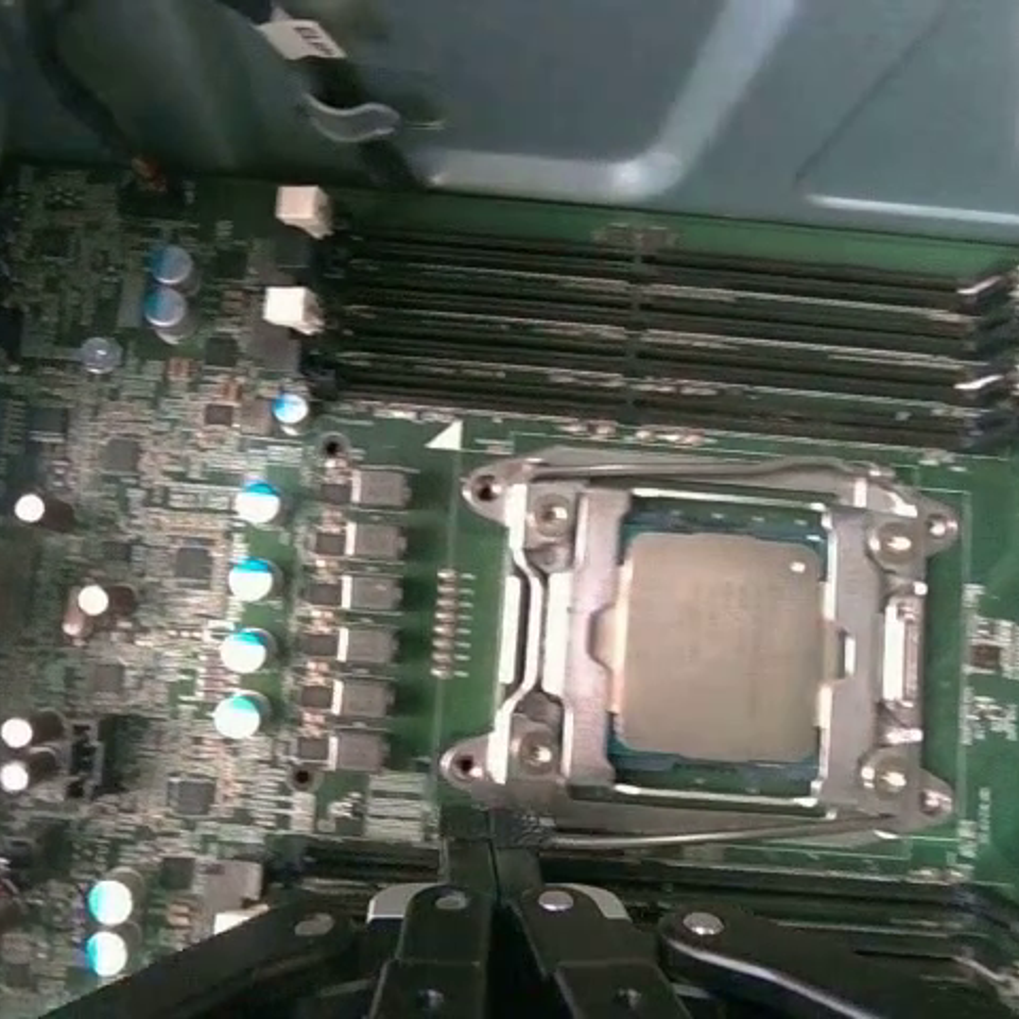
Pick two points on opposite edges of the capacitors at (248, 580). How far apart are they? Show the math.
Physical span ≈ 1.0 cm
Endpoints: (228, 580), (281, 580)
Apparent span = 281 - 228 = 53 px
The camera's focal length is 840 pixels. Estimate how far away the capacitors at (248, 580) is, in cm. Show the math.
Depth = focal length · physical span / apparent span = 840 · 1.0 / 53 = 15.8 cm
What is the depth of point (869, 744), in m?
0.165
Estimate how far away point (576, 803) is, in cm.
16.7
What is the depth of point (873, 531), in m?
0.170
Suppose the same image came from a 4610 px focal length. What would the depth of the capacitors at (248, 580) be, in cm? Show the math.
Depth = focal length · physical span / apparent span = 4610 · 1.0 / 53 = 87.0 cm
